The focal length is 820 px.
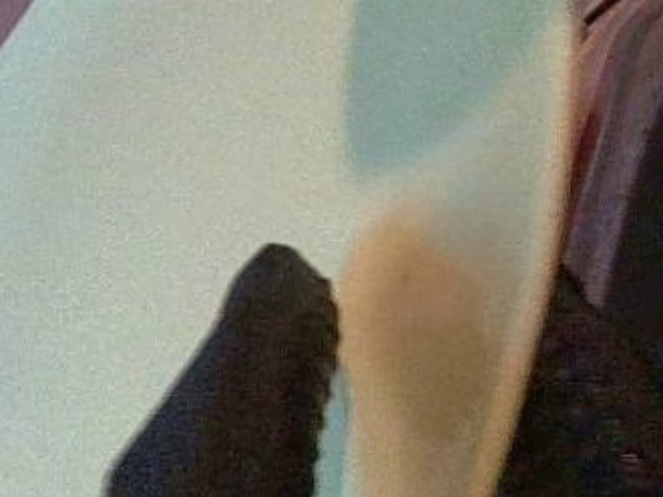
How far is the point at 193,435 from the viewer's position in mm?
68

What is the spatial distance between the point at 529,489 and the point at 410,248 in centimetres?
4.2

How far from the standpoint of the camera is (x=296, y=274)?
0.292 feet

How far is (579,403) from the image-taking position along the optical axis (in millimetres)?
69

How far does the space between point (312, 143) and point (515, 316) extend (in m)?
0.07

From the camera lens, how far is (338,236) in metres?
0.12

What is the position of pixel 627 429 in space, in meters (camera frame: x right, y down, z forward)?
(0.025, 0.015, 0.066)

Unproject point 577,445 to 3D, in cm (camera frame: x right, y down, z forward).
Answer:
(2.1, 1.7, 6.8)

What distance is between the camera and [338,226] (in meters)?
0.12

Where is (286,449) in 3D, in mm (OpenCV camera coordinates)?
(-4, 17, 68)

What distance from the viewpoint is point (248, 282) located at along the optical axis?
8.9cm

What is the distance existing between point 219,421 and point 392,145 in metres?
0.06

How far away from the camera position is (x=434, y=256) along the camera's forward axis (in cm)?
10.0

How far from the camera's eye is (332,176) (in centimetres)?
13.1

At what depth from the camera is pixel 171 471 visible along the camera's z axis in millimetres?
66
